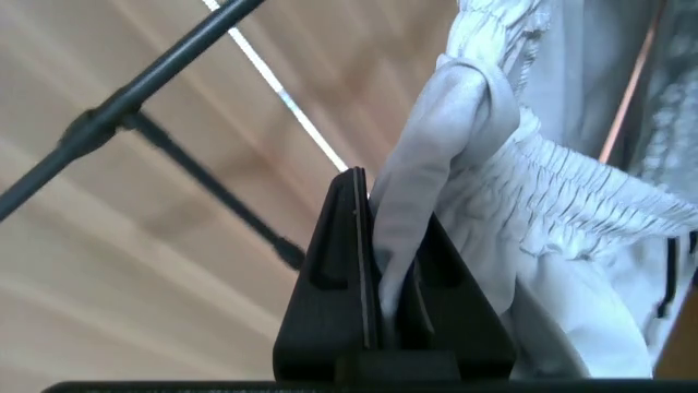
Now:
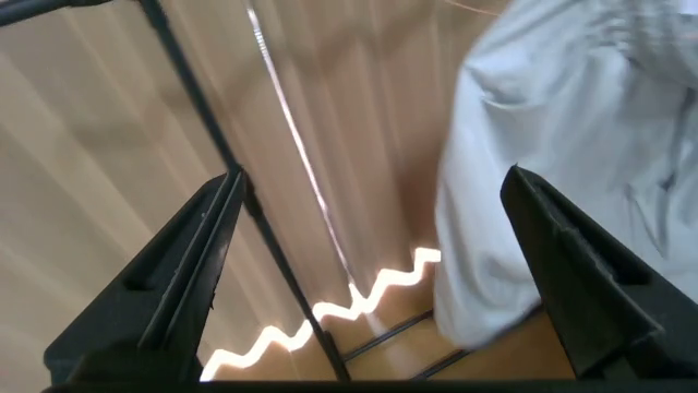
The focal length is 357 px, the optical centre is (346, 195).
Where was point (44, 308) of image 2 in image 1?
[168, 372]
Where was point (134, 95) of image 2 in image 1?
[182, 182]
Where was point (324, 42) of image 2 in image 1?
[346, 70]
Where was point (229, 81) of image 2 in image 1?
[263, 140]
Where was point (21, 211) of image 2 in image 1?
[125, 301]
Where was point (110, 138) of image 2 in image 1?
[174, 223]
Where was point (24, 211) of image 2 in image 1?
[128, 300]
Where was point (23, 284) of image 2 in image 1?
[146, 357]
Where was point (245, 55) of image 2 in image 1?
[270, 111]
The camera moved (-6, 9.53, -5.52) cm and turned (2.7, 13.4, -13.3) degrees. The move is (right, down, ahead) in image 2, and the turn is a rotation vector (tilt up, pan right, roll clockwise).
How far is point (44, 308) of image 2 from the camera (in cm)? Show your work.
Match in image 1: (168, 372)
Lens distortion: small
Corrected for the turn = (168, 372) rotated by (-2.7, -13.4, 13.3) degrees = (-8, 362)
Parallax in y = 362 - 308 = 54 px
Pixels from centre = 362 - 195 = 167 px
Depth = (focal length · move down - pixels from centre · move ahead) / parallax = (357 · 9.53 - 167 · (-5.52)) / 54 = (3402.21 - (-921.84)) / 54 = 4324.05 / 54 = 80.1 cm
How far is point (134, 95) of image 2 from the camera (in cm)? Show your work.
Match in image 1: (182, 182)
Lens distortion: small
Corrected for the turn = (182, 182) rotated by (-2.7, -13.4, 13.3) degrees = (75, 145)
Parallax in x = 75 - 134 = -59 px
Pixels from centre = 75 - 346 = -271 px
Depth = (focal length · move right - pixels from centre · move ahead) / parallax = (357 · (-6) - (-271) · (-5.52)) / (-59) = (-2142 - 1495.92) / (-59) = -3637.92 / (-59) = 61.7 cm
